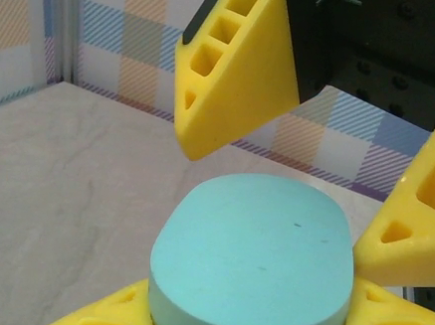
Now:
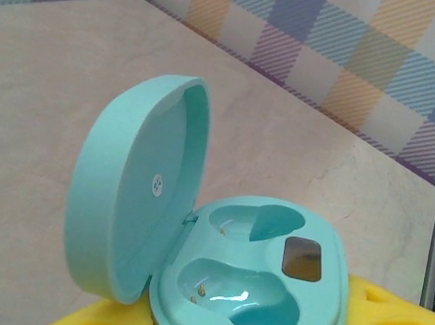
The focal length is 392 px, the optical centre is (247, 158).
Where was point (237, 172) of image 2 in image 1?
hidden
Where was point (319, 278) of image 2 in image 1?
moved
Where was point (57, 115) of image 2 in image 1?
[3, 255]
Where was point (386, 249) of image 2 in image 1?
hidden
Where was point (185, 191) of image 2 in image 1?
moved
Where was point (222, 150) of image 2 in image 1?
hidden
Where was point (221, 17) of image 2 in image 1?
[153, 84]
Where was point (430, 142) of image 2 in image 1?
[380, 163]
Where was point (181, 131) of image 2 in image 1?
moved
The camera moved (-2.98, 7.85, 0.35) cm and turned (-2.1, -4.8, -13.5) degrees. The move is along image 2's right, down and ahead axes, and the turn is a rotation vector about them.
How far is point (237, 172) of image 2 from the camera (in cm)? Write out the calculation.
Same point in image 1: hidden, so can't triangulate
Estimated depth ~ 49.2 cm
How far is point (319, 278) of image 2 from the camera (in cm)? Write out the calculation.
Same point in image 1: it moved, so can't triangulate
Estimated depth ~ 7.8 cm
